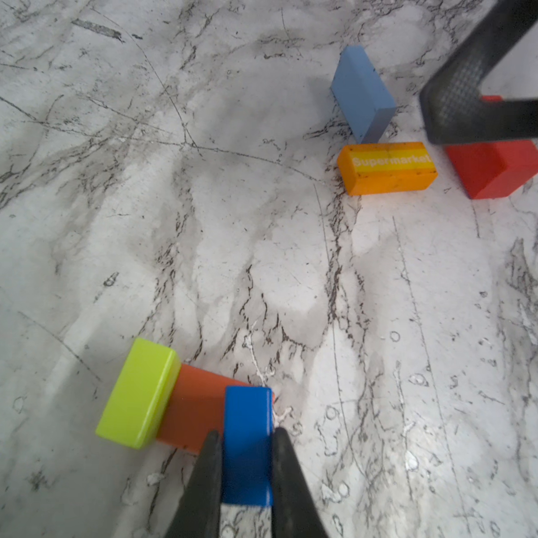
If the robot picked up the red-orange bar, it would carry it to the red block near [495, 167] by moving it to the right in the frame.
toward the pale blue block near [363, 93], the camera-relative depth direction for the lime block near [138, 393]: farther
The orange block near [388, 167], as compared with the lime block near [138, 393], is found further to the right in the image.
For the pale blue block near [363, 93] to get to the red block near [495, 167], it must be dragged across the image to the right.
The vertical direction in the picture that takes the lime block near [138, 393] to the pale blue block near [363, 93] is up.
